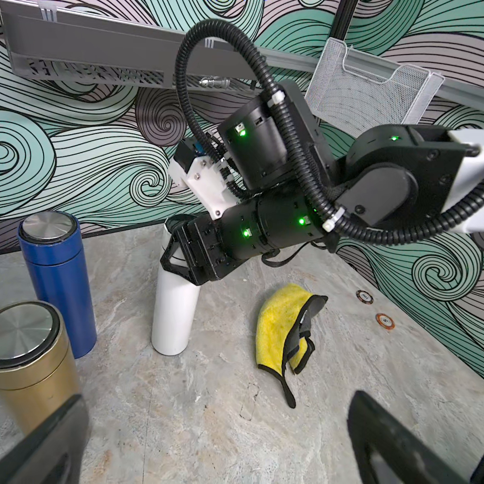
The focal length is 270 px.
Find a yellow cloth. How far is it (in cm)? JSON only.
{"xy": [283, 343], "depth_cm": 48.4}
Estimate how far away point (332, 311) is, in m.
0.615
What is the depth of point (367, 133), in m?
0.224
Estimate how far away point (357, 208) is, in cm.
21.7
